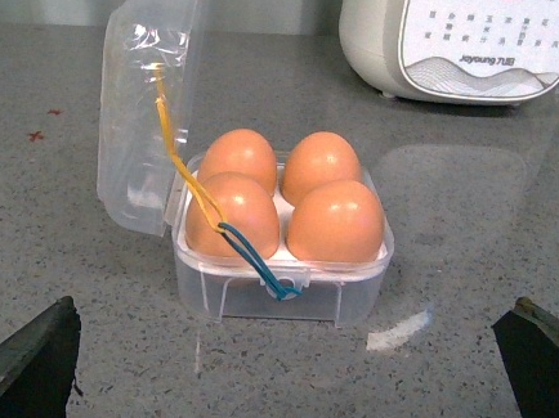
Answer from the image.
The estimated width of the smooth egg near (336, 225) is 4 centimetres.
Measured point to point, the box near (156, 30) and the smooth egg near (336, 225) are 10 centimetres apart.
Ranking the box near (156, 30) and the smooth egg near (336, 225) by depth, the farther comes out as the smooth egg.
